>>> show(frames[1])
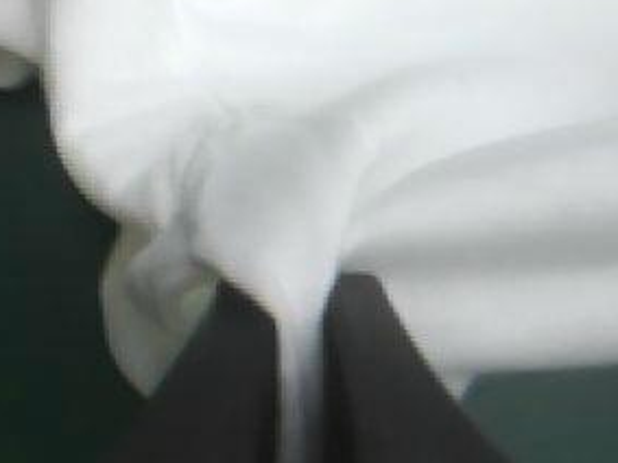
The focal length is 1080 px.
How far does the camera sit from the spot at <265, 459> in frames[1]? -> About 3.8 in
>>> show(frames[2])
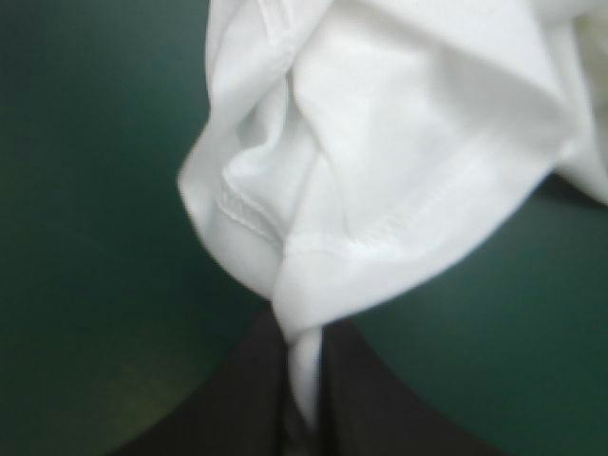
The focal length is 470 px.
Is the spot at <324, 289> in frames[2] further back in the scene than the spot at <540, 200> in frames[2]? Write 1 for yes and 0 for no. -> 0
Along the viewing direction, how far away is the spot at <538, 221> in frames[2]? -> About 6.9 in
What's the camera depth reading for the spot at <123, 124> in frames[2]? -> About 6.9 in
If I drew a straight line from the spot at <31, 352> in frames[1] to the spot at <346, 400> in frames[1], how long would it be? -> About 7.2 in
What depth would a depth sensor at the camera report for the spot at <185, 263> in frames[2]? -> About 6.8 in
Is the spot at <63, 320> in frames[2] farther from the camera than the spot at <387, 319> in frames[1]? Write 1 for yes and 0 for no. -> 1
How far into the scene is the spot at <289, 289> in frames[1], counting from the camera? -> About 4.4 in
